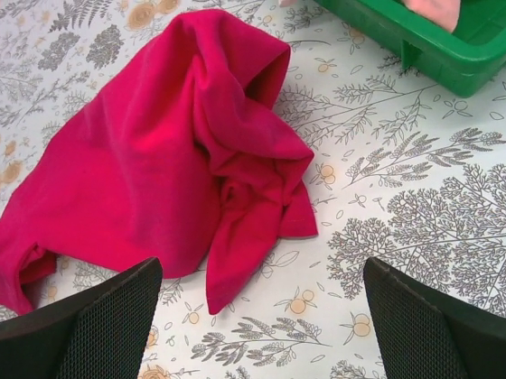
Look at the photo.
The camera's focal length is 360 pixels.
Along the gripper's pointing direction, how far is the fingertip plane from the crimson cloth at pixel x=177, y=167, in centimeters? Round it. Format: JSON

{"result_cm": 8}

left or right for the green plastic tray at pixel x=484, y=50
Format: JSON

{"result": "right"}

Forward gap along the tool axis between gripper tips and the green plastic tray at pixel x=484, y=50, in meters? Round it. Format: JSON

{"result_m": 0.12}

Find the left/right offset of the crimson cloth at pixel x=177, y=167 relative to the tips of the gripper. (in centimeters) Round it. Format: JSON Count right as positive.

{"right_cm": -5}

